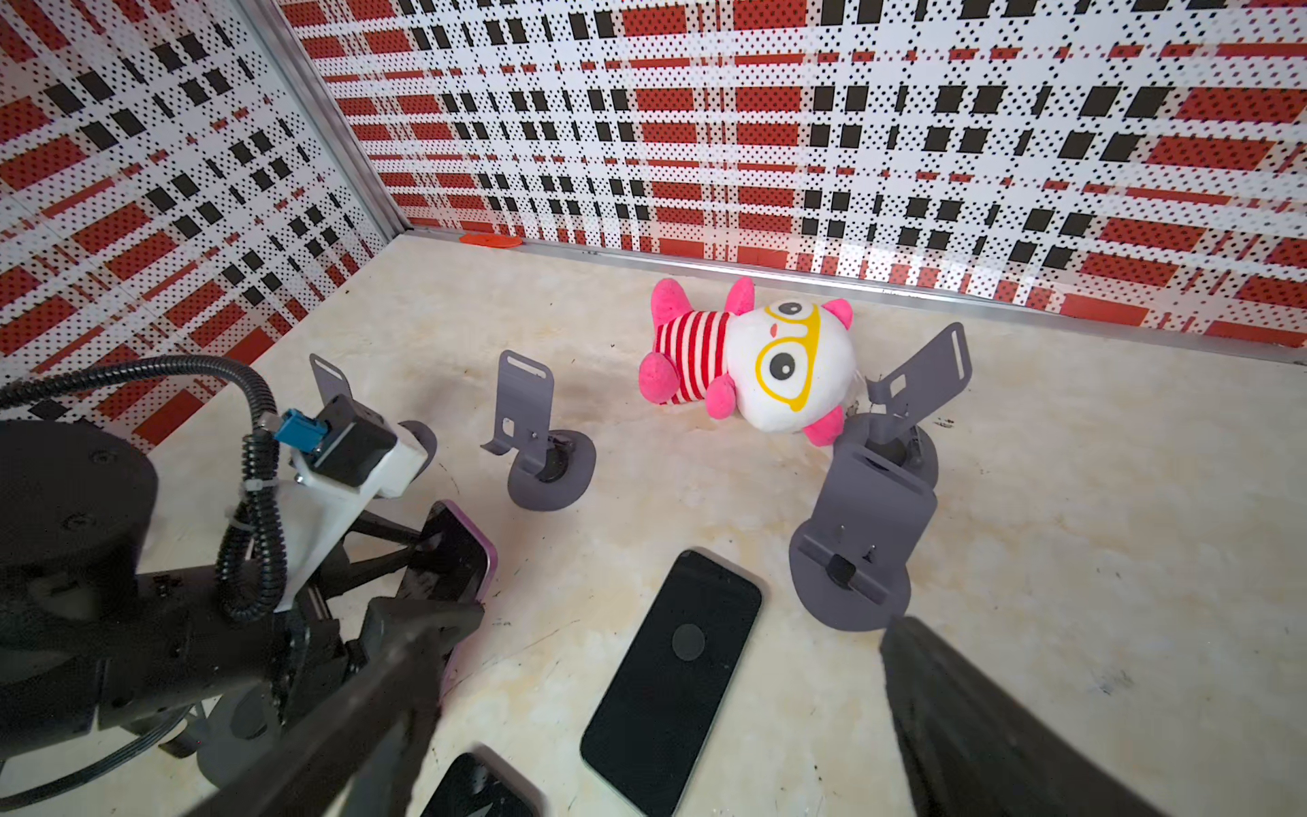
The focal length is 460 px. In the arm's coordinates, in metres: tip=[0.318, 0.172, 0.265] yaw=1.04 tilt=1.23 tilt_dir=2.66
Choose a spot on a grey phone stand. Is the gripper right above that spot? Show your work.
Grey phone stand: at (560, 478)
Where the gripper would land: (714, 791)
Gap right in the image: about -0.123 m
Gap up in the image: about 0.214 m
Image right, in the arm's axes = (cos(yaw), sin(yaw)) = (cos(1.04), sin(1.04)) = (0.506, 0.862)
Image up, in the arm's axes = (-sin(yaw), cos(yaw)) = (-0.862, 0.506)
Move = gap right * image right + gap up * image up = -0.123 * (0.506, 0.862) + 0.214 * (-0.862, 0.506) = (-0.247, 0.002) m
New position = tip + move = (0.318, 0.172) + (-0.247, 0.002) = (0.071, 0.174) m
Length of the move = sqrt((-0.247)^2 + 0.002^2) = 0.247 m
Lined up (within 0.02 m)? 0.247 >= 0.02, so no
